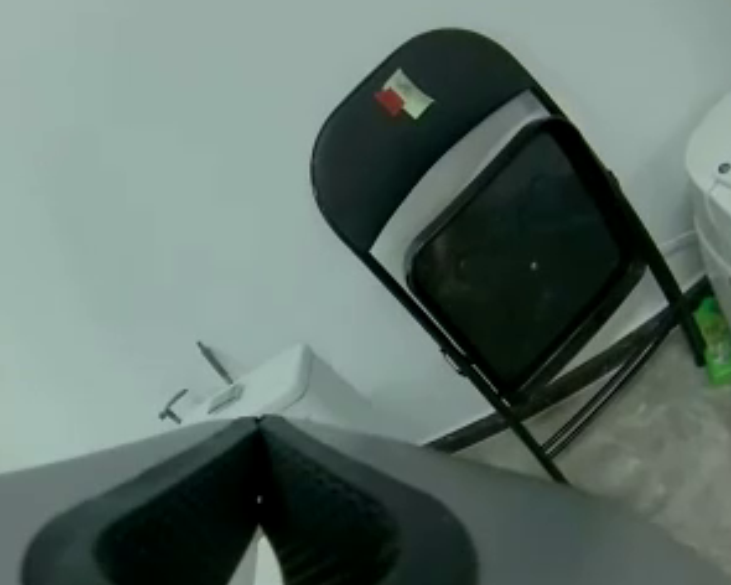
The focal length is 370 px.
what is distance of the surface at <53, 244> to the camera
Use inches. ~32.2in
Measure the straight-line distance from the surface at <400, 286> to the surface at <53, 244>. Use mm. ~957mm
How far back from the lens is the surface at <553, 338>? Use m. ~0.829m
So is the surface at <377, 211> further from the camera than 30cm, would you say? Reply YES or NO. YES
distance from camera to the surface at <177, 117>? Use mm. ~676mm
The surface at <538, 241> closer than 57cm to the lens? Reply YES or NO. NO
